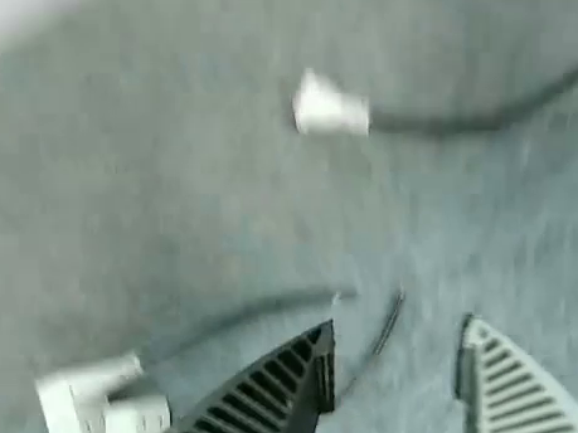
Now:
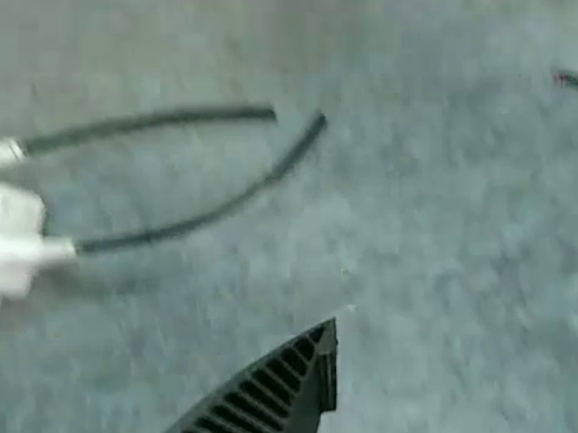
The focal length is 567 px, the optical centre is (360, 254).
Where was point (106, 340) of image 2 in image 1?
out of view
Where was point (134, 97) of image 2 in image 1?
[225, 290]
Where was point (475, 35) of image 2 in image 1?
[530, 200]
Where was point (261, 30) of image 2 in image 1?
[327, 213]
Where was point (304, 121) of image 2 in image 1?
[384, 301]
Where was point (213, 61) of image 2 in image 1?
[290, 247]
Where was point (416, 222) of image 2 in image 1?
hidden
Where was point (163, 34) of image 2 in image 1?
[238, 225]
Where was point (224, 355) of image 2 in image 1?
out of view
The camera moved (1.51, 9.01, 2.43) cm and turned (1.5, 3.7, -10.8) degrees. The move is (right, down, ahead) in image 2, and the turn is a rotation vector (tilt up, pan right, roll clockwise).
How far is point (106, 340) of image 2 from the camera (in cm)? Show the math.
In image 1: out of view, so can't triangulate
Depth by eye ≈ 25.1 cm
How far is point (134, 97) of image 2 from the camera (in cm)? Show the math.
In image 1: (225, 290)
Lens distortion: small
With the camera's turn undone = (225, 290) rotated by (-1.5, -3.7, 10.8) degrees = (180, 276)
Parallax in y = 276 − 97 = 179 px
Pixels from centre = 276 − 254 = 22 px
Depth = (focal length × move down − pixels from centre × move ahead) ÷ parallax = (567 × 9.01 − 22 × 2.43) ÷ 179 = (5108.67 − 53.46) ÷ 179 = 5055.21 ÷ 179 = 28.2 cm
